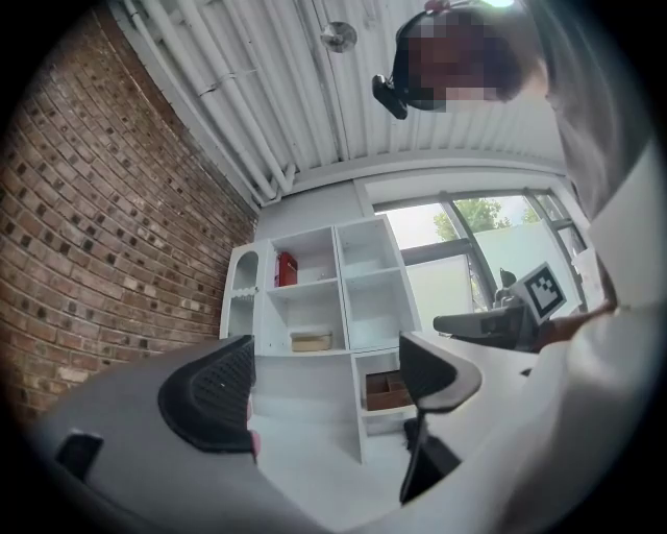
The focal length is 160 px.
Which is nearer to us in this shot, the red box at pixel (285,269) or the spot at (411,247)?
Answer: red box at pixel (285,269)
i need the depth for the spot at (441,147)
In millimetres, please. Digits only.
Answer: 1311
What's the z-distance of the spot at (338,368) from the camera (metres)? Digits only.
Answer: 0.836
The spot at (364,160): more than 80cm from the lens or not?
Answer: Yes.
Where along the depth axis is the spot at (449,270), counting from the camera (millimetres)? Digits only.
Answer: 1251
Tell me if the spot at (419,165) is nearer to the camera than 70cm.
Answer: No.
